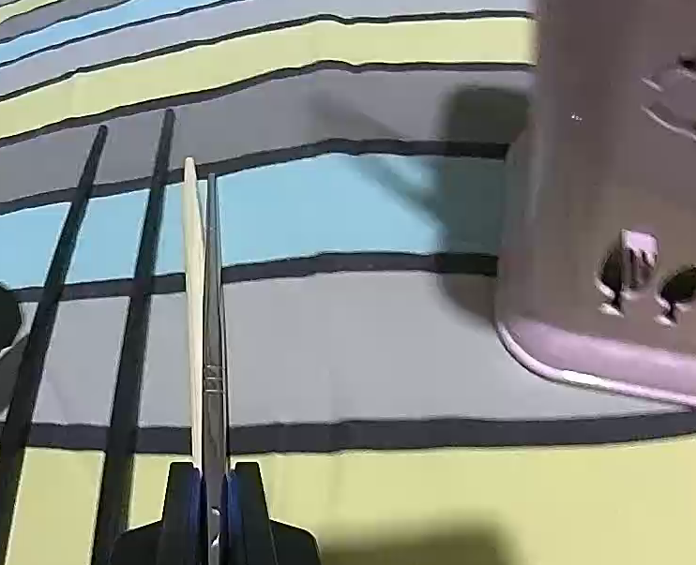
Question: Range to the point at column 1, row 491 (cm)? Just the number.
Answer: 12.8

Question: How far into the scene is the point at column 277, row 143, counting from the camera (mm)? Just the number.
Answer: 204

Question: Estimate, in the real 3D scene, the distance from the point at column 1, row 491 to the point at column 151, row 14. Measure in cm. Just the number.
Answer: 28.9

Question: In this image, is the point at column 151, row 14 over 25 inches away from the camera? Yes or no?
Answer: no

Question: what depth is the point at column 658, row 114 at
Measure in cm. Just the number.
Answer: 8.2

